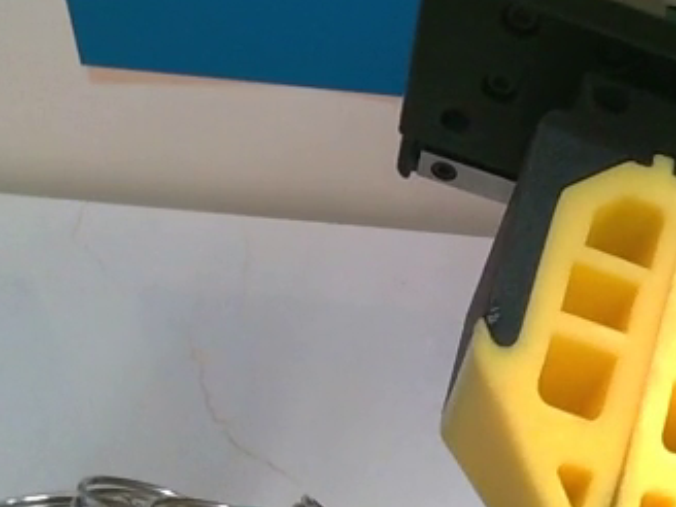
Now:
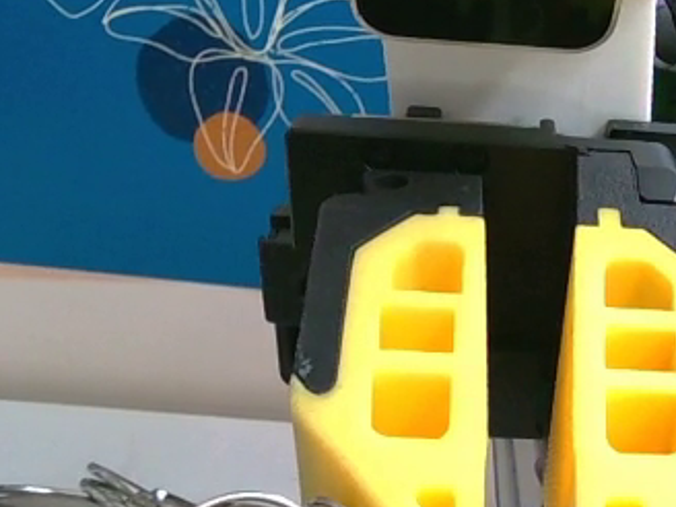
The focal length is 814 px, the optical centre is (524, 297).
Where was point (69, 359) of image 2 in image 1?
[180, 165]
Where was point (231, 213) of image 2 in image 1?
[328, 11]
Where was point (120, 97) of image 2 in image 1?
out of view
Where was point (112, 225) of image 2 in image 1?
[210, 26]
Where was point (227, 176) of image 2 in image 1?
out of view
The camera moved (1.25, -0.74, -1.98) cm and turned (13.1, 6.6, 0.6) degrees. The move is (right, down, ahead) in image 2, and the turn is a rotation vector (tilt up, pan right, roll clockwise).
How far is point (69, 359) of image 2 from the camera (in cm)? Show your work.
In image 1: (180, 165)
Lens distortion: small
With the camera's turn undone = (180, 165) rotated by (-13.1, -6.6, -0.6) degrees = (67, 355)
Shift in y = 355 - 359 = -4 px, too small to triangulate
Depth by eye: about 77.8 cm
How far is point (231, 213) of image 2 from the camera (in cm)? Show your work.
In image 1: (328, 11)
Lens distortion: small
With the camera's turn undone = (328, 11) rotated by (-13.1, -6.6, -0.6) degrees = (236, 204)
Shift in y = 204 - 213 = -9 px, too small to triangulate
Depth by eye: about 73.6 cm
